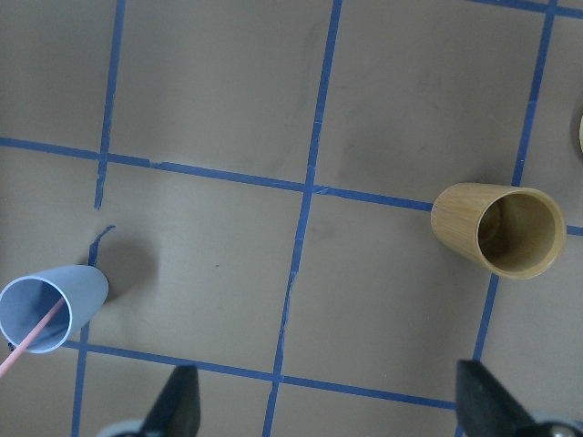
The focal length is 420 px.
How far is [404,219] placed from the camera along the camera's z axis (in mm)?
497

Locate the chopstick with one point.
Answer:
(32,339)

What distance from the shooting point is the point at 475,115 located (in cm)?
48.1

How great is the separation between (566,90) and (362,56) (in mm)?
235

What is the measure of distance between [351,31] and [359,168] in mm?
154

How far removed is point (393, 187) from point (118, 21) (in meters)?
0.368

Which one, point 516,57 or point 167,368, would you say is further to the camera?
point 167,368

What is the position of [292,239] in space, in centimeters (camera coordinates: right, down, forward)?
(-0.5, 2.9, 50.4)

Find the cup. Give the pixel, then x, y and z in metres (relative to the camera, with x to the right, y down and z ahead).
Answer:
(51, 304), at (-0.286, 0.104, 0.489)

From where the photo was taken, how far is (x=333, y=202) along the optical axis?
0.497m

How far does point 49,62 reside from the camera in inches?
19.17

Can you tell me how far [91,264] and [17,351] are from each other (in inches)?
5.16

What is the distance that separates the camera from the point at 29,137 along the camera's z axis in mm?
498

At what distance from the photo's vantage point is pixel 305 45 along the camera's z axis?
1.565 ft

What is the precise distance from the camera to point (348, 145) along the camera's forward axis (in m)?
0.489

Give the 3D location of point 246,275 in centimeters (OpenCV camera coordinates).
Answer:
(-6.1, 7.3, 51.0)

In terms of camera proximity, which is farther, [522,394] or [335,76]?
[522,394]

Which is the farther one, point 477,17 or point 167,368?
point 167,368

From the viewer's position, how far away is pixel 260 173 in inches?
19.51
